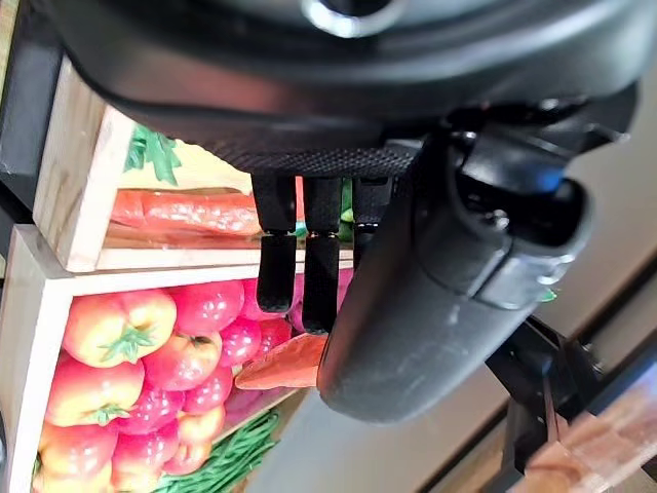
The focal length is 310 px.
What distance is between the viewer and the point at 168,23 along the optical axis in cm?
4.0

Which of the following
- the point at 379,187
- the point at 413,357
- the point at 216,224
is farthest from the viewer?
the point at 216,224

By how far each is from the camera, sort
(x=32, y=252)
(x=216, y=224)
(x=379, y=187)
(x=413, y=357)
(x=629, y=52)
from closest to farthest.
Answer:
(x=629, y=52) < (x=413, y=357) < (x=379, y=187) < (x=32, y=252) < (x=216, y=224)

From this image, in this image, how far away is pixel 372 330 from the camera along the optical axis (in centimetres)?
6.7

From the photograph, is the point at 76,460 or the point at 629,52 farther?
the point at 76,460

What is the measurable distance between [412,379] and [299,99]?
60 millimetres

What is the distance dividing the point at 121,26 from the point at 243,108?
0.68 inches

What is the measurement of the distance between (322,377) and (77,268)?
183mm

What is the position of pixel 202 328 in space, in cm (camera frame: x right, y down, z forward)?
(-14.0, 6.6, 30.4)

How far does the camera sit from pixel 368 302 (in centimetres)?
6.6

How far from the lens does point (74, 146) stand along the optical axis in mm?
162

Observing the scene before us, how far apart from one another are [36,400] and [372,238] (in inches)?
11.45

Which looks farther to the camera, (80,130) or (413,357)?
(80,130)

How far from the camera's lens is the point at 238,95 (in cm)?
4.7

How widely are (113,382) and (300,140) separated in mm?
289

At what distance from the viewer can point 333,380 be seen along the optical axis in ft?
0.28

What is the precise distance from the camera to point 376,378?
0.07 m

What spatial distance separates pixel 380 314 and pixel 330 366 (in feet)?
0.09

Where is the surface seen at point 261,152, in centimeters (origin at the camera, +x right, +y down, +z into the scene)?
(-2.0, -2.6, 7.5)

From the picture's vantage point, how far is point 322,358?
92mm

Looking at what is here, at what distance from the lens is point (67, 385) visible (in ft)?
0.76

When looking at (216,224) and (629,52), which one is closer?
(629,52)

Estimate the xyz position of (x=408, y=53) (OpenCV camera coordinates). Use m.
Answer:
(0.008, -0.027, 0.041)
